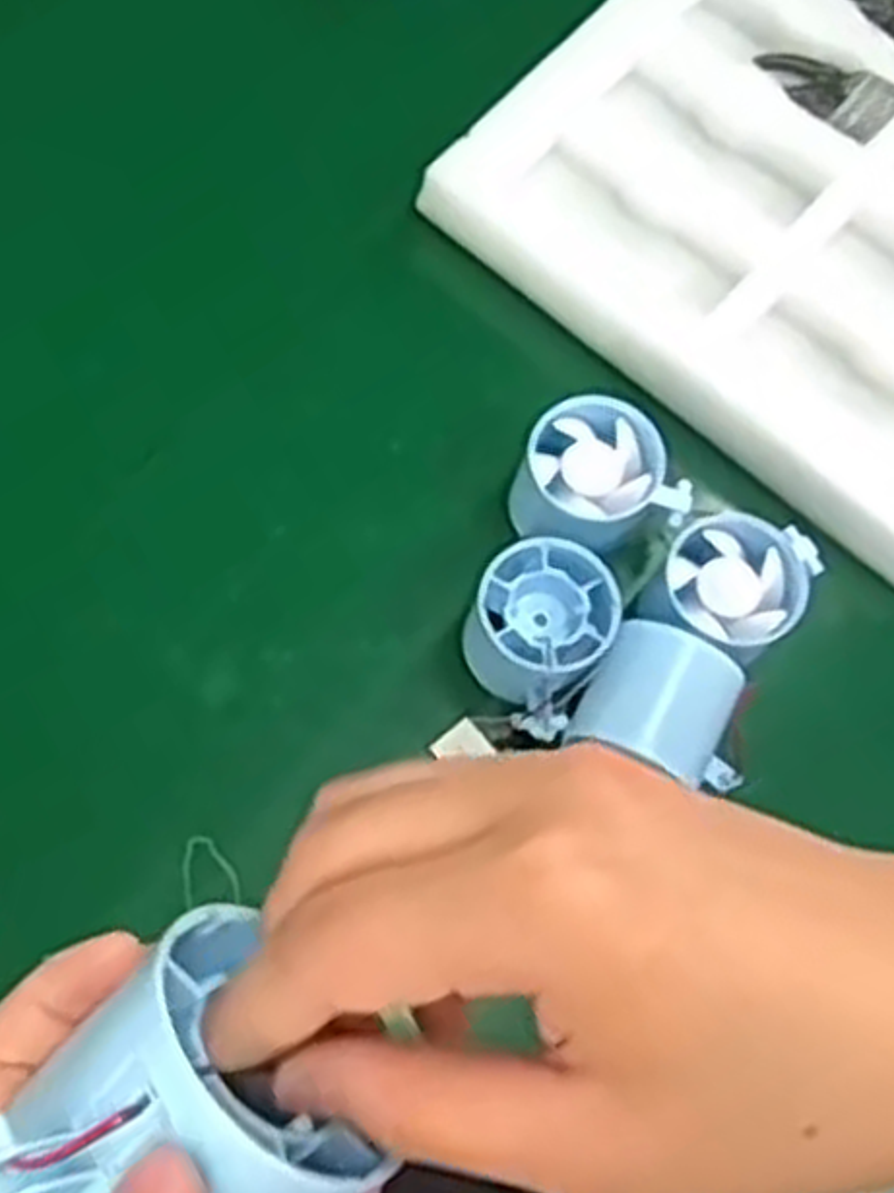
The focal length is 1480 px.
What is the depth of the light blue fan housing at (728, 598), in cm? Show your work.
Edge pixels: (666, 547), (805, 616)
Physical size ~ 6.3 cm
Size in the image = sqrt((805 - 666)**2 + (616 - 547)**2) = 155 px
Distance from the camera = focal length * physical size / size in the image = 1480 * 6.3 / 155 = 60.2 cm
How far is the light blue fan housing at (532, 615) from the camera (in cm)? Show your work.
Edge pixels: (535, 536), (535, 713)
Physical size ~ 7.1 cm
Size in the image = 713 - 536 = 177 px
Distance from the camera = focal length * physical size / size in the image = 1480 * 7.1 / 177 = 59.4 cm
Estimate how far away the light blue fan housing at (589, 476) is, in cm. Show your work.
Edge pixels: (508, 492), (693, 490)
Physical size ~ 7.7 cm
Size in the image = sqrt((693 - 508)**2 + (492 - 490)**2) = 185 px
Distance from the camera = focal length * physical size / size in the image = 1480 * 7.7 / 185 = 61.6 cm
